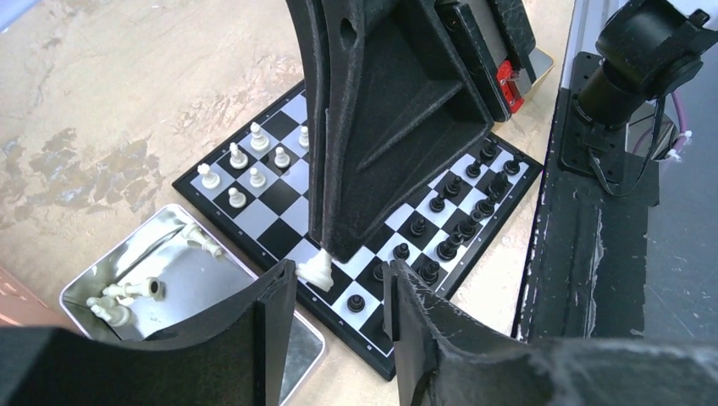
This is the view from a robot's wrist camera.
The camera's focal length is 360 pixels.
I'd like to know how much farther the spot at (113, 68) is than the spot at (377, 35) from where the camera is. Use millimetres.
331 mm
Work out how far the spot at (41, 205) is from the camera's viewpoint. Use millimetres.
367 mm
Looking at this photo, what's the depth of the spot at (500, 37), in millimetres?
122 mm
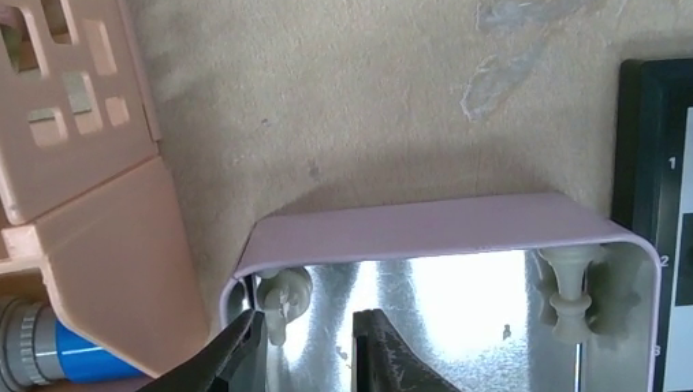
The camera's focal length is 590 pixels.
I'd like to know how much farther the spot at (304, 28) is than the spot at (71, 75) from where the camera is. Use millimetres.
38 mm
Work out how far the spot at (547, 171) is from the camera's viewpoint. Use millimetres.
194 mm
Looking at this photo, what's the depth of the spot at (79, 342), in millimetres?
173 mm
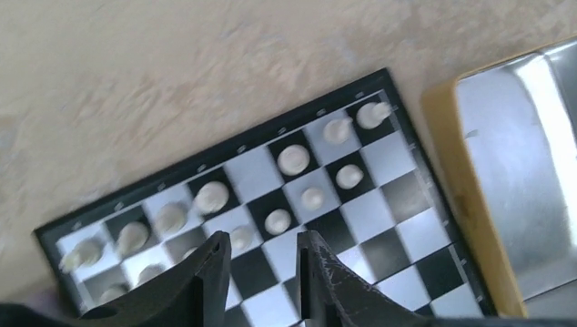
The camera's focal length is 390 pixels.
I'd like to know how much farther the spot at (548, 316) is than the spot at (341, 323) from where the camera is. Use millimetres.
234 mm
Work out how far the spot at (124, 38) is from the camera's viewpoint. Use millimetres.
292 mm
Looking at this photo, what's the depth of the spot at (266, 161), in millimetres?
282 mm
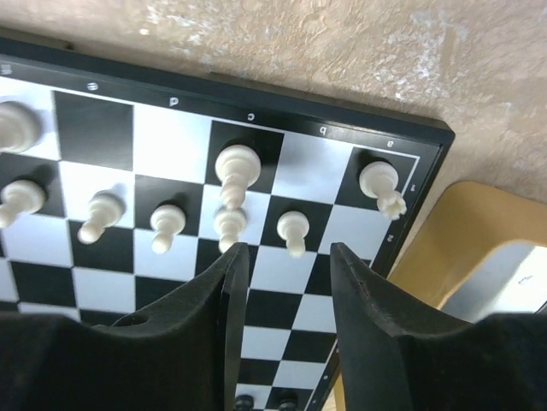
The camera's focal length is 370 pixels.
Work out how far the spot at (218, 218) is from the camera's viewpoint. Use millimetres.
179 mm
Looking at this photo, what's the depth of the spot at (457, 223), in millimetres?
181 mm
